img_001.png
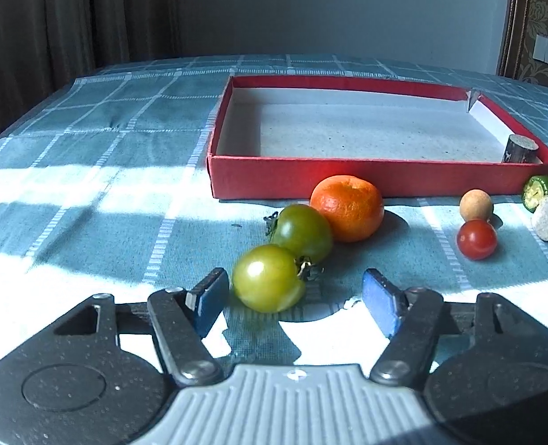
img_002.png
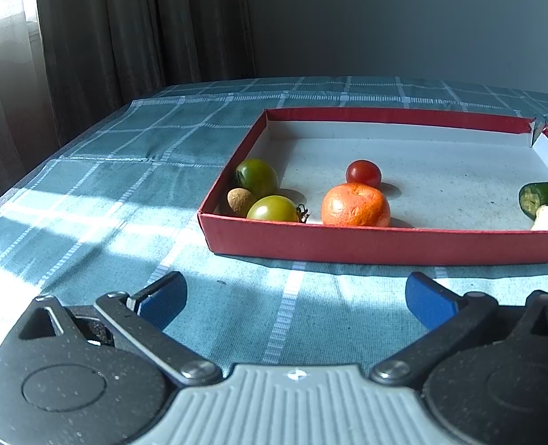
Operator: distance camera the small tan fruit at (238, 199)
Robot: Maybe 22.6 cm.
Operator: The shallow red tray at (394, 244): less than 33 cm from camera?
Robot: yes
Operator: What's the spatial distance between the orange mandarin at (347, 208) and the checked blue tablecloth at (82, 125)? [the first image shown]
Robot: I'd say 32.2 cm.
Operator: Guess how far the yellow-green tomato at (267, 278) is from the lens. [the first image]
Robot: Roughly 14.1 cm.
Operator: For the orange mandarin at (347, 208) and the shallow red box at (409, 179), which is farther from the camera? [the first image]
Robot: The shallow red box is farther.
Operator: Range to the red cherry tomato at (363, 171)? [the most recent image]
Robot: Looks like 24.2 cm.
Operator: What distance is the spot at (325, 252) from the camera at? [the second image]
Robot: About 19.6 cm.
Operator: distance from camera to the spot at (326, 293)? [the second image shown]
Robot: That's 18.5 cm.
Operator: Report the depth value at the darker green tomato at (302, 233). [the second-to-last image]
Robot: Maybe 16.1 cm.
